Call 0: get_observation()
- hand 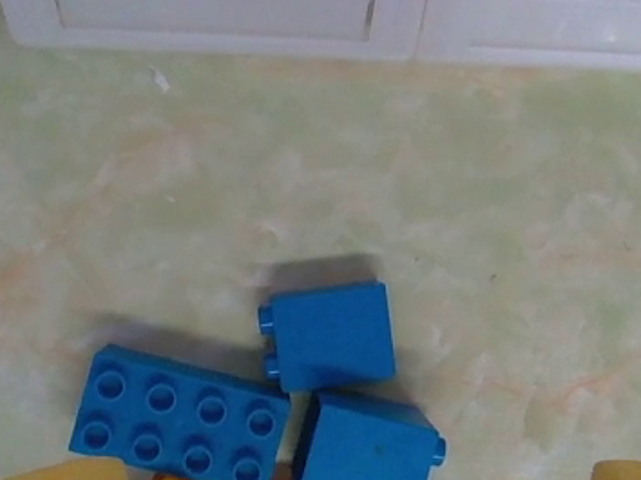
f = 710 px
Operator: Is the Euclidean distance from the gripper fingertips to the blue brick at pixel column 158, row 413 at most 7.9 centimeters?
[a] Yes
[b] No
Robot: b
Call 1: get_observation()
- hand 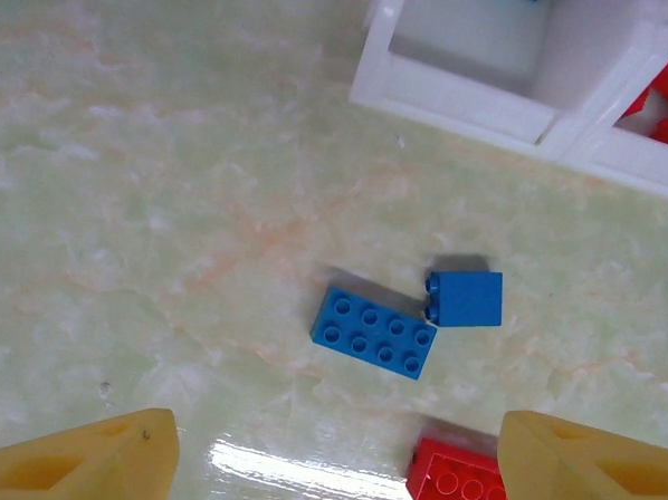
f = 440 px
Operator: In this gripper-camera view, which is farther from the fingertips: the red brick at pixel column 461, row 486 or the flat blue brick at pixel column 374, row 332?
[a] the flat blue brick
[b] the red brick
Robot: b
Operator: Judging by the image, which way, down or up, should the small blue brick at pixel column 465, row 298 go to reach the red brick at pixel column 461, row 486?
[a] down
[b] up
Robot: a
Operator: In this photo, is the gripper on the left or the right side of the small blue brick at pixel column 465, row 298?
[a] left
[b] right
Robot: a
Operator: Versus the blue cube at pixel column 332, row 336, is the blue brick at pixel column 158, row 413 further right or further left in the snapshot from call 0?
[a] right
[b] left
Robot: b
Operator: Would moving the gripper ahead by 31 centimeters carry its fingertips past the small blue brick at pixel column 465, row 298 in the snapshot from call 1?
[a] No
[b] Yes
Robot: b
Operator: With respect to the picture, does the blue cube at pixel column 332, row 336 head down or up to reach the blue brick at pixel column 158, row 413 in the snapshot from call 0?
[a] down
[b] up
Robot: a
